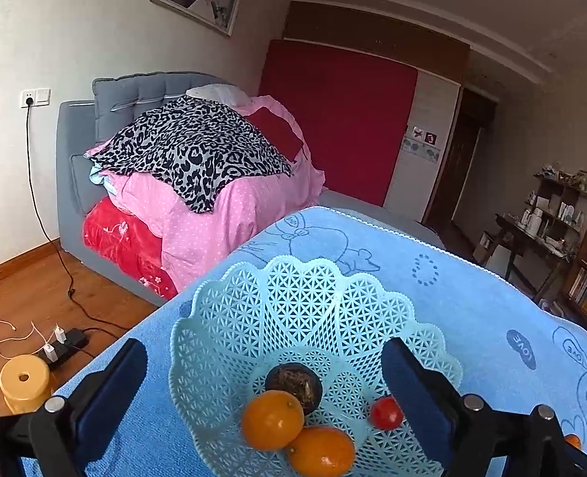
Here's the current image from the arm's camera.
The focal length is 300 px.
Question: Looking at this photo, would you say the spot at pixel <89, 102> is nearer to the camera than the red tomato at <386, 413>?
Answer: No

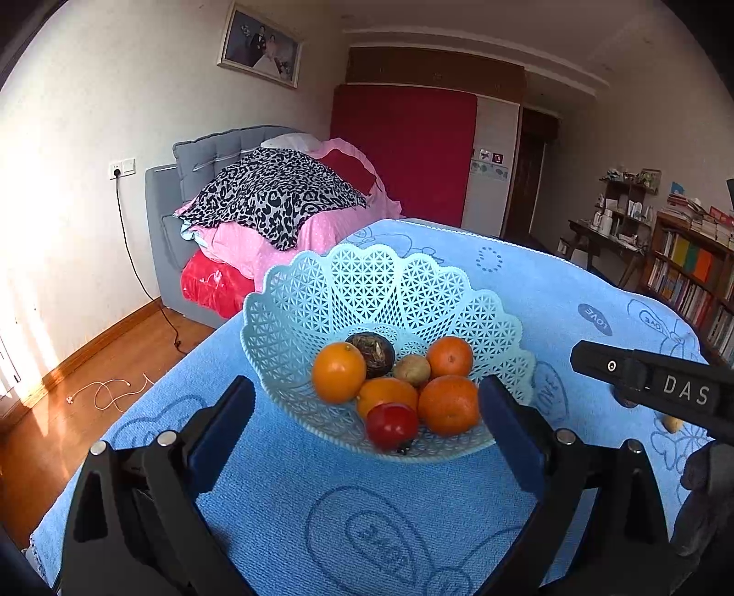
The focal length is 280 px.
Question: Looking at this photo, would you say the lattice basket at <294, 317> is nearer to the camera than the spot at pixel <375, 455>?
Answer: No

